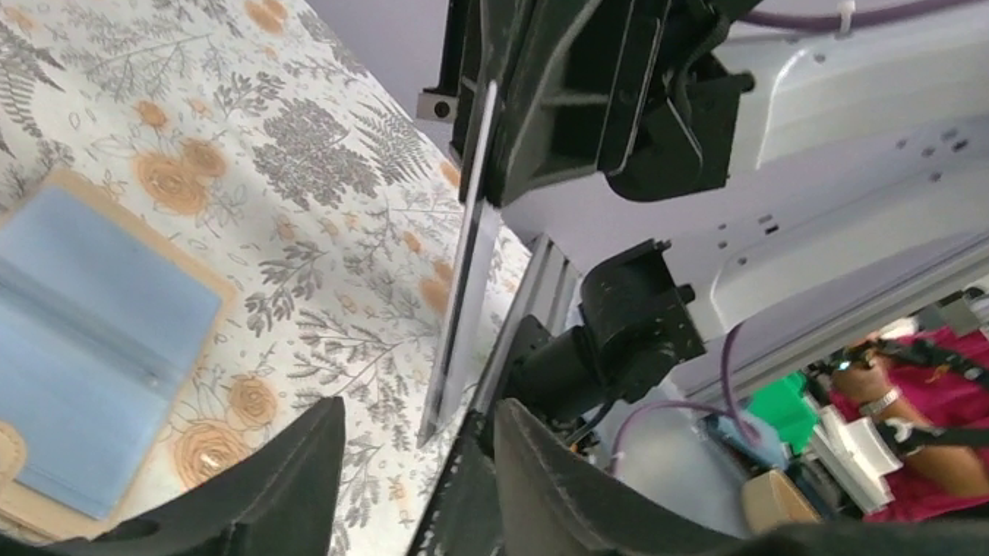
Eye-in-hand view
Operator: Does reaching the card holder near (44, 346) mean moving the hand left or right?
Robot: Left.
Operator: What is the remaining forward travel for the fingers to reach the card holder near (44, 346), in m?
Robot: About 0.074 m.
